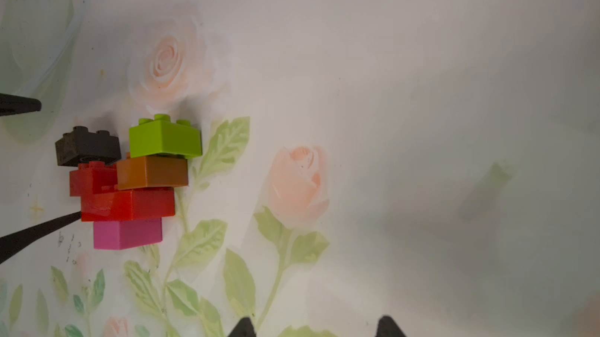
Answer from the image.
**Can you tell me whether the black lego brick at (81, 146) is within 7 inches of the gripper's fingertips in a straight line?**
no

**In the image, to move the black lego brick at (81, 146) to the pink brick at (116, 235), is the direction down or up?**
down

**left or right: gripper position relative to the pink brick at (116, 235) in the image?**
right

